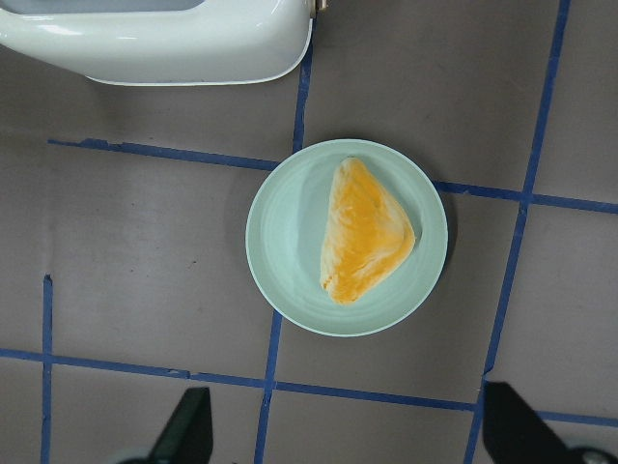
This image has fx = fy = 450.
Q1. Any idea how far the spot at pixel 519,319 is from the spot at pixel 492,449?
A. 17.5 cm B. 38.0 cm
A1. B

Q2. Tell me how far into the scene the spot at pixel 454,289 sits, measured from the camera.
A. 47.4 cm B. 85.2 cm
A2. A

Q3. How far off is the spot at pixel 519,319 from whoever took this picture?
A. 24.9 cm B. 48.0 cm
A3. B

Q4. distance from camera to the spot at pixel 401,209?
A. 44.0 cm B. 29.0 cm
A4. A

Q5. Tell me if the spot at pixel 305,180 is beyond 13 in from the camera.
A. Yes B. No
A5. A

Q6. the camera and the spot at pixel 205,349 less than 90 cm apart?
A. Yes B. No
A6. A

